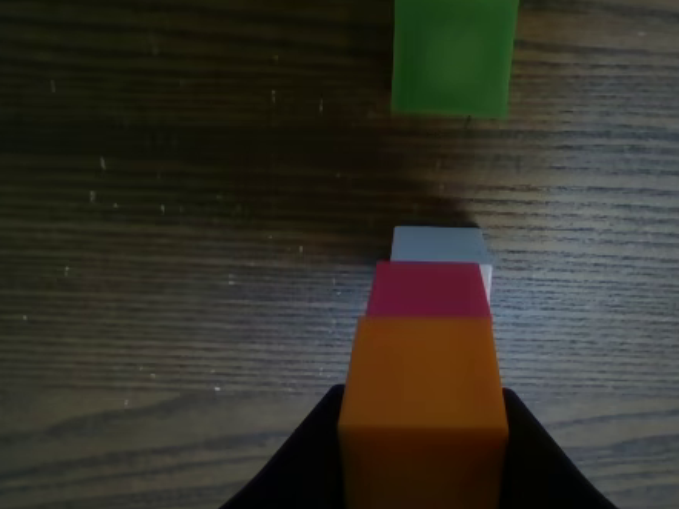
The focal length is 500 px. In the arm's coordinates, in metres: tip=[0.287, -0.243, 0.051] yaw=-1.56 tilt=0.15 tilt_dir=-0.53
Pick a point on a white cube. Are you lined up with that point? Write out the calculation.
White cube: at (438, 245)
Going straight down, the gripper lands at: (415, 419)
Offset right in the image ≈ 0.007 m
Offset up in the image ≈ 0.017 m
Image right, in the arm's axes = (cos(yaw), sin(yaw)) = (cos(-1.56), sin(-1.56)) = (0.011, -1.000)
Image up, in the arm's axes = (-sin(yaw), cos(yaw)) = (1.000, 0.011)
Move = offset right × image right + offset up × image up = 0.007 × (0.011, -1.000) + 0.017 × (1.000, 0.011) = (0.017, -0.007) m
New position = tip + move = (0.287, -0.243) + (0.017, -0.007) = (0.304, -0.250) m
Length of the move = √(0.017² + (-0.007)²) = 0.018 m
Lined up (within 0.02 m)? 0.018 < 0.02, so yes
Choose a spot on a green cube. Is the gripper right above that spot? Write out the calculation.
Green cube: at (457, 51)
Going straight down, the gripper lands at: (415, 419)
Offset right in the image ≈ 0.011 m
Offset up in the image ≈ 0.067 m
Image right, in the arm's axes = (cos(yaw), sin(yaw)) = (cos(-1.56), sin(-1.56)) = (0.011, -1.000)
Image up, in the arm's axes = (-sin(yaw), cos(yaw)) = (1.000, 0.011)
Move = offset right × image right + offset up × image up = 0.011 × (0.011, -1.000) + 0.067 × (1.000, 0.011) = (0.067, -0.010) m
New position = tip + move = (0.287, -0.243) + (0.067, -0.010) = (0.354, -0.253) m
Length of the move = √(0.067² + (-0.010)²) = 0.068 m
Lined up (within 0.02 m)? 0.068 ≥ 0.02, so no
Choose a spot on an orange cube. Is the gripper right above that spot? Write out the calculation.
Orange cube: at (424, 395)
Going straight down, the gripper lands at: (415, 419)
Offset right in the image ≈ 0.002 m
Offset up in the image ≈ 0.013 m
Image right, in the arm's axes = (cos(yaw), sin(yaw)) = (cos(-1.56), sin(-1.56)) = (0.011, -1.000)
Image up, in the arm's axes = (-sin(yaw), cos(yaw)) = (1.000, 0.011)
Move = offset right × image right + offset up × image up = 0.002 × (0.011, -1.000) + 0.013 × (1.000, 0.011) = (0.013, -0.002) m
New position = tip + move = (0.287, -0.243) + (0.013, -0.002) = (0.300, -0.245) m
Length of the move = √(0.013² + (-0.002)²) = 0.013 m
Lined up (within 0.02 m)? 0.013 < 0.02, so yes
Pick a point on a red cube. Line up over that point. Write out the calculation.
Red cube: at (429, 289)
Going straight down, the gripper lands at: (415, 419)
Offset right in the image ≈ 0.004 m
Offset up in the image ≈ 0.018 m
Image right, in the arm's axes = (cos(yaw), sin(yaw)) = (cos(-1.56), sin(-1.56)) = (0.011, -1.000)
Image up, in the arm's axes = (-sin(yaw), cos(yaw)) = (1.000, 0.011)
Move = offset right × image right + offset up × image up = 0.004 × (0.011, -1.000) + 0.018 × (1.000, 0.011) = (0.018, -0.004) m
New position = tip + move = (0.287, -0.243) + (0.018, -0.004) = (0.305, -0.247) m
Length of the move = √(0.018² + (-0.004)²) = 0.018 m
Already lined up (within 0.02 m)? 0.018 < 0.02, so yes
